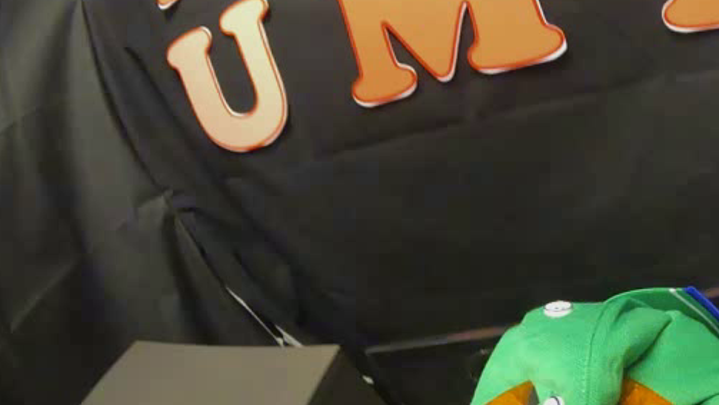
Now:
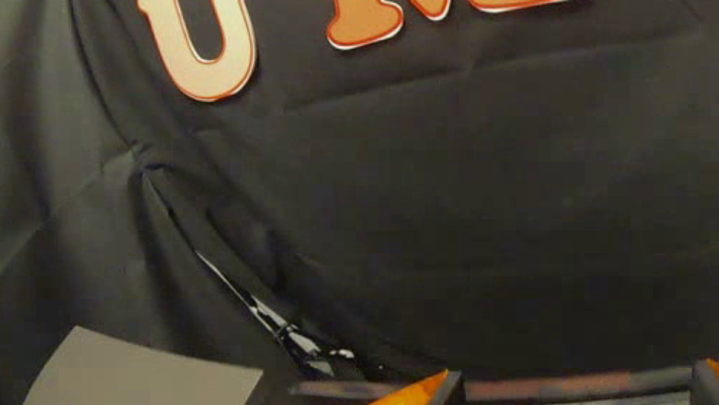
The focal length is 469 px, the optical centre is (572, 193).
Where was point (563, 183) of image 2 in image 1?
[556, 211]
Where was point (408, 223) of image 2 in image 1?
[425, 253]
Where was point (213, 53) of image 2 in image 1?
[246, 108]
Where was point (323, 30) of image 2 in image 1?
[348, 90]
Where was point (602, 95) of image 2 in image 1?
[583, 136]
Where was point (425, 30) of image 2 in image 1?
[435, 89]
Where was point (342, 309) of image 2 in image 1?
[359, 339]
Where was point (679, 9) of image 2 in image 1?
[641, 60]
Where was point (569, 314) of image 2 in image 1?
hidden
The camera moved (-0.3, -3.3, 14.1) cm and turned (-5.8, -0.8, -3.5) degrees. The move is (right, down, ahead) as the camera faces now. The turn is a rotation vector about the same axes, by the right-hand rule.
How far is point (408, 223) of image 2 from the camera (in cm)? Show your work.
Match in image 1: (425, 253)
Lens distortion: too large to triangulate
Depth ~ 80.0 cm
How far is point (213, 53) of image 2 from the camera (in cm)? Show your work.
Match in image 1: (246, 108)
Lens distortion: too large to triangulate
Depth ~ 63.2 cm
